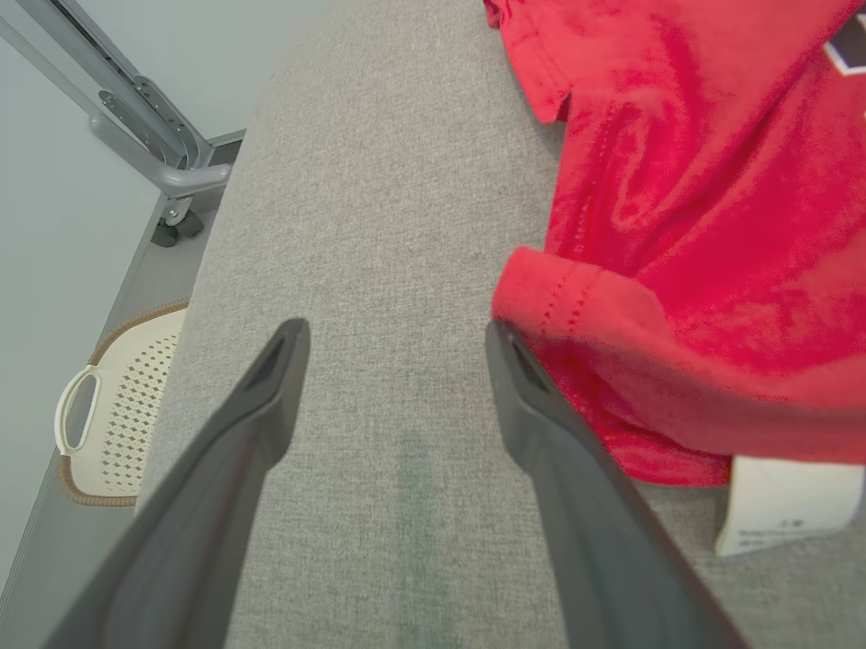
Q1. In this photo, which way must the red cloth at <731, 305> travel vertically to reach the pale perforated basket at <101, 462>: up or down?
A1. down

Q2. Toward the red cloth at <731, 305> in the image: is the care label moved up or down?
A2. up

Q3. In the picture, would the pale perforated basket at <101, 462> be moved right or left to get to the care label?
A3. right

Q4. Horizontal position check: is the pale perforated basket at <101, 462> right or left of the red cloth at <731, 305> in the image?
A4. left

